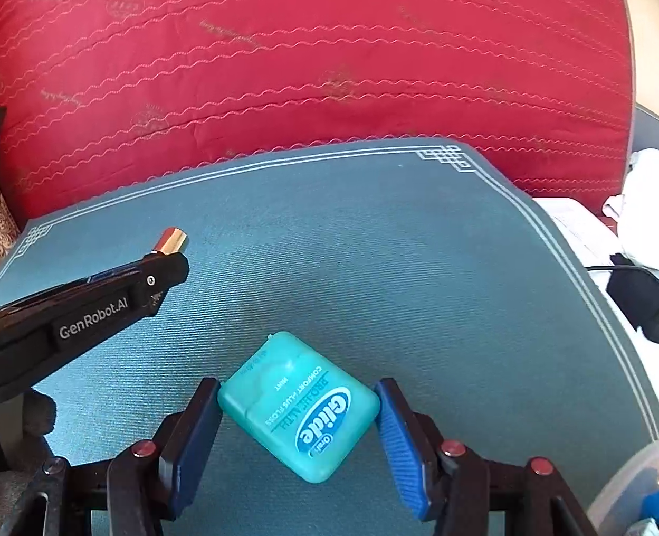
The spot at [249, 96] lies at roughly 450 mm from the camera.
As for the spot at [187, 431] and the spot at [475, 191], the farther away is the spot at [475, 191].
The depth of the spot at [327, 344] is 209 mm.
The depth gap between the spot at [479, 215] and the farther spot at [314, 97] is 158 mm.
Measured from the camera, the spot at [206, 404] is 93 mm away.
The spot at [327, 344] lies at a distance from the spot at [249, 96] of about 420 mm.
